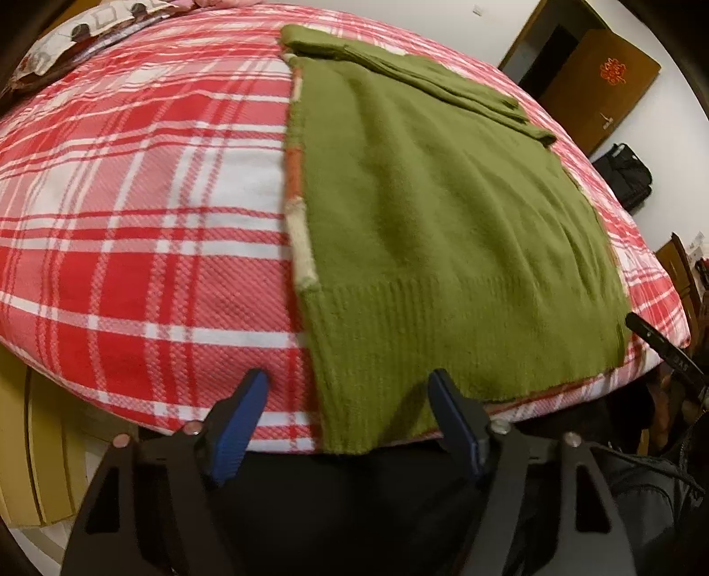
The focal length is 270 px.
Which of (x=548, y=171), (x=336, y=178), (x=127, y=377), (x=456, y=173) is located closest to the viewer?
(x=127, y=377)

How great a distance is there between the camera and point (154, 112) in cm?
11.7

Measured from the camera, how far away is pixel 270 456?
4.19 inches

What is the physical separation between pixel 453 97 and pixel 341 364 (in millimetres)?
314

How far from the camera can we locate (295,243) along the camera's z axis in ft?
0.375

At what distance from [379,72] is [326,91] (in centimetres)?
10.7

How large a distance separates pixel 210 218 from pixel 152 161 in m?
0.061

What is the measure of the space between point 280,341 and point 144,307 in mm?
64

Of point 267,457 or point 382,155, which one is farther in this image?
point 382,155

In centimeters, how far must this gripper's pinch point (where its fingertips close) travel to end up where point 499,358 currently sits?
8.6

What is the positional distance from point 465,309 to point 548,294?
0.277 feet

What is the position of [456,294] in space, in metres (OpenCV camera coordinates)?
(0.055, -0.004, 0.129)

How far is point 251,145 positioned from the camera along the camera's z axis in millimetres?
126

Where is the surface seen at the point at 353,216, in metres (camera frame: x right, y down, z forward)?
(0.003, -0.041, 0.124)

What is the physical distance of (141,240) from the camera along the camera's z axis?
100mm

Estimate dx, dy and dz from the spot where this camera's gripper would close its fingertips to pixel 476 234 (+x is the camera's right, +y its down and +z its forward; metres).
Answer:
(0.076, -0.074, 0.012)

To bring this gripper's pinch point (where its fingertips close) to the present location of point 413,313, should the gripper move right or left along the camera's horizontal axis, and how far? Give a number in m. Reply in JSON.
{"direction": "right", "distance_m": 0.030}

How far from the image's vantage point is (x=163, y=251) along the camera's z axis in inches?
4.01

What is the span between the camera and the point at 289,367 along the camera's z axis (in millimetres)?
107

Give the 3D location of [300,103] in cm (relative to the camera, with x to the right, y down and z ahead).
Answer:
(-3.0, -13.0, 14.1)

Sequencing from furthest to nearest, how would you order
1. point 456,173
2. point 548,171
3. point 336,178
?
point 548,171 → point 456,173 → point 336,178

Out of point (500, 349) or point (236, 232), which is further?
point (500, 349)

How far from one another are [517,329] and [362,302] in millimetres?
99

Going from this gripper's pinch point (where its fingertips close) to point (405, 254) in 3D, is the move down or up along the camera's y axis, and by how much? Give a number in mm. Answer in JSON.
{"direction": "up", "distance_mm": 57}

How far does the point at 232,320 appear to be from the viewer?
0.105m

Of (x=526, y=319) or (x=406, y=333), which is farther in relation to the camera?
(x=526, y=319)

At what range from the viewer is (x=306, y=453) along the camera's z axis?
0.358ft
